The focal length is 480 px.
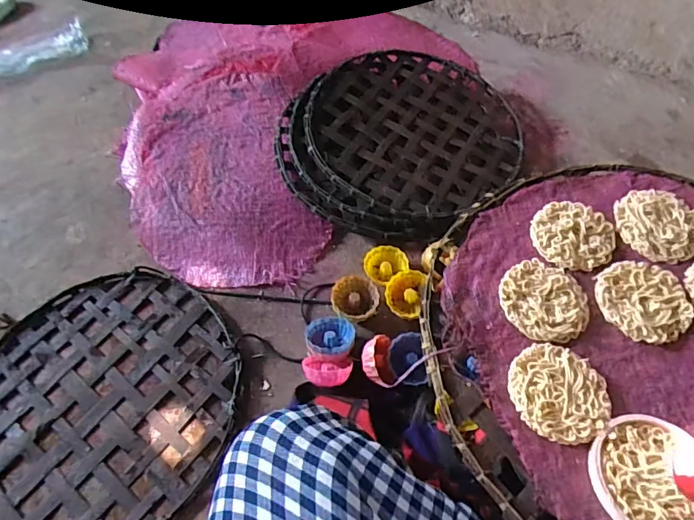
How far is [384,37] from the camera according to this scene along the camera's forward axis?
0.96m

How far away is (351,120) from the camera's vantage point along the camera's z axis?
0.79 meters

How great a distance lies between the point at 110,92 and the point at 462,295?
0.82m

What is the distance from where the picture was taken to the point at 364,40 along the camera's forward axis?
0.95 metres

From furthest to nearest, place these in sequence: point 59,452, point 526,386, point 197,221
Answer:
1. point 197,221
2. point 59,452
3. point 526,386

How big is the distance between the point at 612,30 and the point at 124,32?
3.223 ft

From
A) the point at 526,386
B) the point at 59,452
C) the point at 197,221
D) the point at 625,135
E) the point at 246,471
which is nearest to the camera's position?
the point at 526,386

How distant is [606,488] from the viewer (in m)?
0.34

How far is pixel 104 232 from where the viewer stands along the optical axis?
0.75 metres

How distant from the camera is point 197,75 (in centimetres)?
83.8

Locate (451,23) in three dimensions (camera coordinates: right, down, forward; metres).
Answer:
(0.224, -0.509, 1.024)

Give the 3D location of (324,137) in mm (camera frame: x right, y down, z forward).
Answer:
(-35, -195, 760)

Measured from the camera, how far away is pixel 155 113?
80.8cm

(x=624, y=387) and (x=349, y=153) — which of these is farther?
(x=349, y=153)

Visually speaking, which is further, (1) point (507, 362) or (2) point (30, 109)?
(2) point (30, 109)

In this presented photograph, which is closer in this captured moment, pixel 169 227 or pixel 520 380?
pixel 520 380

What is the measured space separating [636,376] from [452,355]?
15.1 centimetres

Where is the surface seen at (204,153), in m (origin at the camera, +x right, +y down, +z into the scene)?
(-0.231, -0.174, 0.773)

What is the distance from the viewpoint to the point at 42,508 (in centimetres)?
54.1

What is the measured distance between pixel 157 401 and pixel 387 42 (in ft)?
2.56

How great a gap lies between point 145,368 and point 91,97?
0.58m

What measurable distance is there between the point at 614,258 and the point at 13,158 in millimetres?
943

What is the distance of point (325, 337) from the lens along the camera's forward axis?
609 mm
